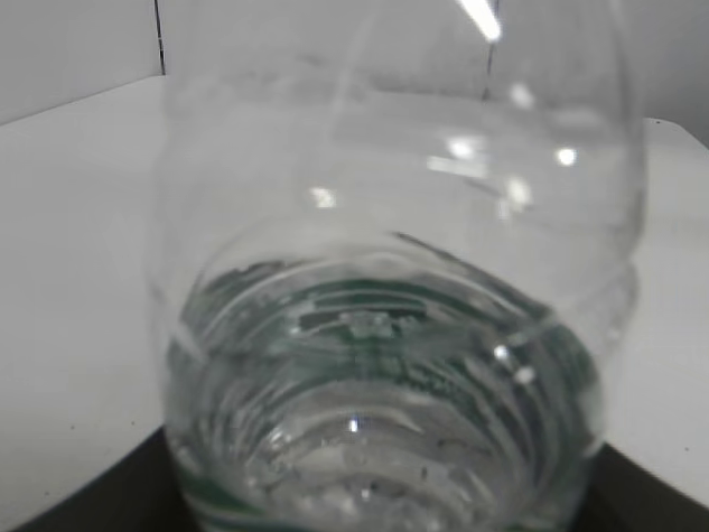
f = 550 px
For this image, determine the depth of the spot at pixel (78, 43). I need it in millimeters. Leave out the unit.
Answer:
489
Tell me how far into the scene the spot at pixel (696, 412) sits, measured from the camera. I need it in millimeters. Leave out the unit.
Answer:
207
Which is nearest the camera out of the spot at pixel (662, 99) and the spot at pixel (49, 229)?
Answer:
spot at pixel (49, 229)
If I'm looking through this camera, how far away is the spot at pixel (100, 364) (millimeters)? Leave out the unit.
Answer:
220
